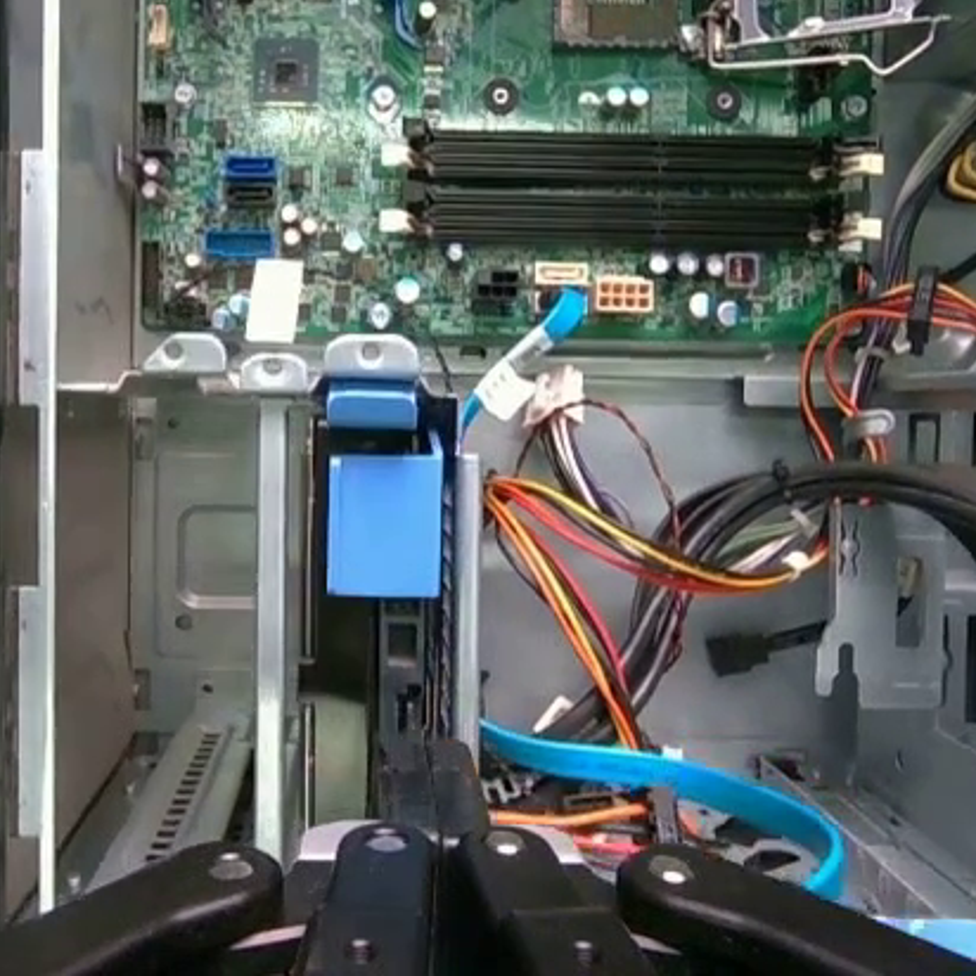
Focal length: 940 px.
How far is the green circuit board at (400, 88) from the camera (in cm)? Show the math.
Physical span: about 24.8 cm
Edges: (140, 86), (872, 93)
Span in pixels = sqrt((872 - 140)^2 + (93 - 86)^2) = 732 px
Depth = focal length * physical span / span in pixels = 940 * 24.8 / 732 = 31.8 cm
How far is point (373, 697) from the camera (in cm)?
18.0
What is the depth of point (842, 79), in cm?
31.4
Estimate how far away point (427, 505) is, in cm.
17.6
